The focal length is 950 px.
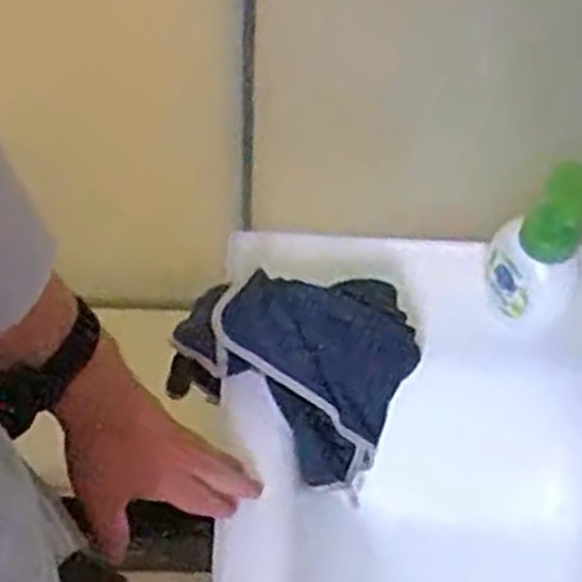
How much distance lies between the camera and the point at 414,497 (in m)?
0.85

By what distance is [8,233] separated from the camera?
0.49 m

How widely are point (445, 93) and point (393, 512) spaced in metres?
0.37

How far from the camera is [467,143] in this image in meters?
0.88

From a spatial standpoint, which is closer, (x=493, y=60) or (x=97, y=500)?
(x=97, y=500)

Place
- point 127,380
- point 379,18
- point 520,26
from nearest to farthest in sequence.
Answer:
point 127,380 < point 520,26 < point 379,18

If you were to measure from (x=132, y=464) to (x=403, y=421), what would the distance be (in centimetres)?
29.2

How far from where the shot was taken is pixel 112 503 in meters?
0.66

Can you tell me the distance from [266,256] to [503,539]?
33.2 centimetres

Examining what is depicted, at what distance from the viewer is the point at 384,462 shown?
0.86 metres

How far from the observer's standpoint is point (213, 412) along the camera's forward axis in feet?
2.82

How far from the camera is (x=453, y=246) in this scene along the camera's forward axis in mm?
850

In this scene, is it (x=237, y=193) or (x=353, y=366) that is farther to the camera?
(x=237, y=193)

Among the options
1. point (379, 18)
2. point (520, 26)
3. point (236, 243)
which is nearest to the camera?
point (520, 26)

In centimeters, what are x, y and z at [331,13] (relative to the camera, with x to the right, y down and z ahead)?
(3.4, -23.2, 82.3)

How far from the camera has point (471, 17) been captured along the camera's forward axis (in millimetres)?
735

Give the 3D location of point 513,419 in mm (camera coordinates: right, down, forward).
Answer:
(196, 113, 825)

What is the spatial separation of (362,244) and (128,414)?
0.29m

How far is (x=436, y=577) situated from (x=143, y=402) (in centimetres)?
34.2

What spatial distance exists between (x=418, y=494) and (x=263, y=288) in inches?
9.53

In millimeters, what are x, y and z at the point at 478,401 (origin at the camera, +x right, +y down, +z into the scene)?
(167, 98, 835)

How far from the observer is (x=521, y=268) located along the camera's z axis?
2.486 ft

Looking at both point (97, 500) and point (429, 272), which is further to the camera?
point (429, 272)
